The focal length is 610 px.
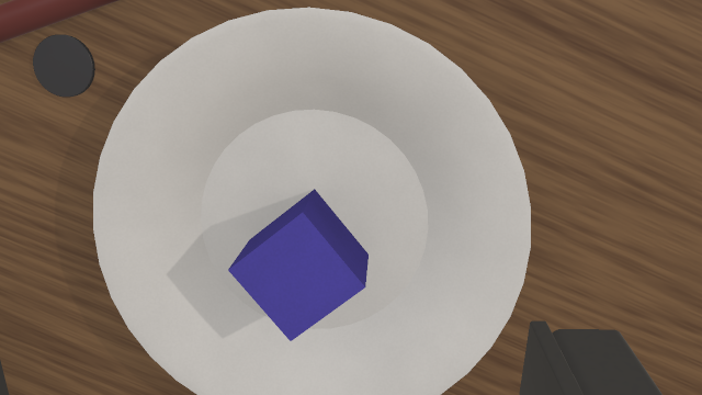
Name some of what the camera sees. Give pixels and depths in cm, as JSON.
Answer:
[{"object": "block", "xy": [302, 266], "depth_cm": 18.2}, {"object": "pen", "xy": [40, 14], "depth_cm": 19.2}, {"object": "coin", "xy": [64, 65], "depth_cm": 20.3}, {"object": "plate", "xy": [286, 140], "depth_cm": 20.3}]

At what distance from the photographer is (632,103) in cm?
19.7

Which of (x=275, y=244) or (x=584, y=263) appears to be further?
(x=584, y=263)

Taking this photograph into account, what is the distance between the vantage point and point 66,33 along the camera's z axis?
0.203 meters

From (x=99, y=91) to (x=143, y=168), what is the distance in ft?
0.109

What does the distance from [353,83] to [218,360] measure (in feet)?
0.347

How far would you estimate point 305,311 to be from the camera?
185mm

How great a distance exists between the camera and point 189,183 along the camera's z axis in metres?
0.206

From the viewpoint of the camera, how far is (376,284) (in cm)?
21.3

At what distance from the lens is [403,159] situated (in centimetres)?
20.2

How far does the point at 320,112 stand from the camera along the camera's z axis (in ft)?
0.656

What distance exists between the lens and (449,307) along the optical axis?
206 millimetres

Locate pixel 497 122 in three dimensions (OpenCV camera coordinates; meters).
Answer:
(0.044, -0.022, 0.183)

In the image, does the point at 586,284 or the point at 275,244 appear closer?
the point at 275,244

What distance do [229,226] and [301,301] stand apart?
0.143ft

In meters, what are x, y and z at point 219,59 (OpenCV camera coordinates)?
(-0.040, -0.042, 0.186)
